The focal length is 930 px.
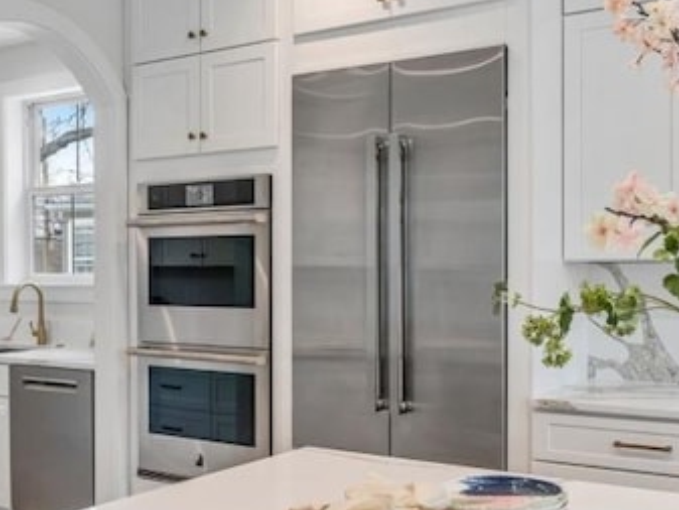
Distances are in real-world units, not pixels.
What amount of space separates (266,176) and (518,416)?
4.47 ft

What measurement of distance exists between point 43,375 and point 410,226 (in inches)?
83.4

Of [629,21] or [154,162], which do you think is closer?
[629,21]

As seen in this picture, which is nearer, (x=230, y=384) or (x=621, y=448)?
(x=621, y=448)

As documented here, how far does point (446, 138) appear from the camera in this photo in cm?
320

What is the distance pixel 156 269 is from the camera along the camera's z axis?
4027 mm

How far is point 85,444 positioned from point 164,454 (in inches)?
18.2

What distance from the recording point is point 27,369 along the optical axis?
4503 mm

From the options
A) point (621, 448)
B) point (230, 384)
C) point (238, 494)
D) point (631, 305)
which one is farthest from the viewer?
point (230, 384)

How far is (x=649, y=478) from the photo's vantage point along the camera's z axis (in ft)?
9.53

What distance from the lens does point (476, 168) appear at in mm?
3138

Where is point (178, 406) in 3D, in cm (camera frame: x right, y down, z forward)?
(-68, 64, 395)

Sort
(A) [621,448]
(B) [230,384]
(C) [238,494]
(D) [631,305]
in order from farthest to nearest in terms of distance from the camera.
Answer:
1. (B) [230,384]
2. (A) [621,448]
3. (C) [238,494]
4. (D) [631,305]

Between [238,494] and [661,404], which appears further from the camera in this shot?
[661,404]

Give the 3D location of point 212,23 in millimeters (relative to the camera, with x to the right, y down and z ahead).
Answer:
(-527, -963, 3866)

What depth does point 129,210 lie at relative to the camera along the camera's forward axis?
13.6ft

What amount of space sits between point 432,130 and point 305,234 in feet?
2.19

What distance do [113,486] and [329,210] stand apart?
1.67 meters

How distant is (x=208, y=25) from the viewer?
3.88 metres

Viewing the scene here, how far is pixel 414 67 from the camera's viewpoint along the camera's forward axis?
3.29 metres

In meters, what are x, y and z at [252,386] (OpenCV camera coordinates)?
(-0.34, 0.52, 3.70)

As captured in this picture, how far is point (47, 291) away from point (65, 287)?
0.16m

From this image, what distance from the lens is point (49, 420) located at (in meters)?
4.40
